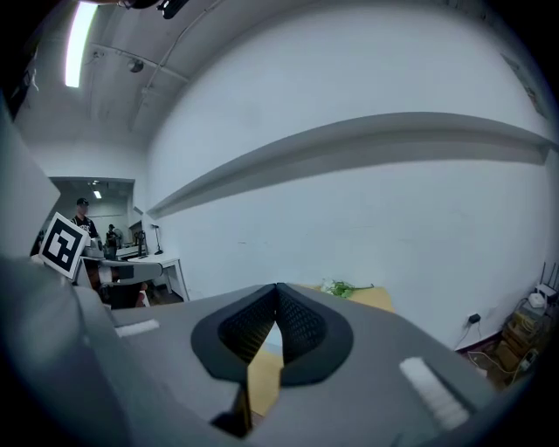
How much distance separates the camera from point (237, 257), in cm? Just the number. 90.0
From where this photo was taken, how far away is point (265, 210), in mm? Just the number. 762
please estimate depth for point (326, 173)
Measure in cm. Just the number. 59.0
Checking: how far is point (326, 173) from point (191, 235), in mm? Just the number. 1307
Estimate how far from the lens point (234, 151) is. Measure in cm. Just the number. 63.5
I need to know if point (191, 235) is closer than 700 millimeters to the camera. No.
